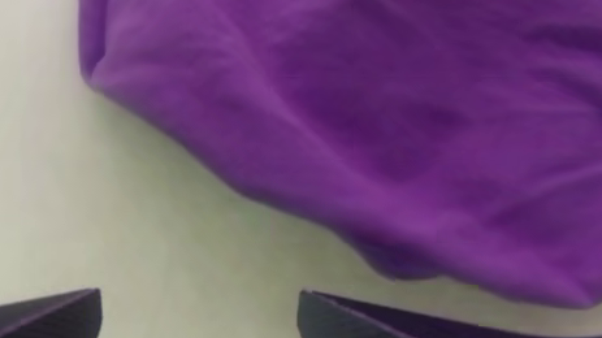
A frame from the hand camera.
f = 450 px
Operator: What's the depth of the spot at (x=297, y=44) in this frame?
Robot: I'd estimate 5.5 inches.
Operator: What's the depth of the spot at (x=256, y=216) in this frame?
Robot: I'd estimate 6.2 inches.
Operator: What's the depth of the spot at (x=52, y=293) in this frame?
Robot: I'd estimate 5.4 inches.
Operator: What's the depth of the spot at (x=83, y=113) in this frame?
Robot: I'd estimate 6.0 inches.
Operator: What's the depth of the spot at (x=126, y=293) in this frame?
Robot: I'd estimate 5.6 inches.
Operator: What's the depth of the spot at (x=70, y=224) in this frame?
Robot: I'd estimate 5.7 inches.
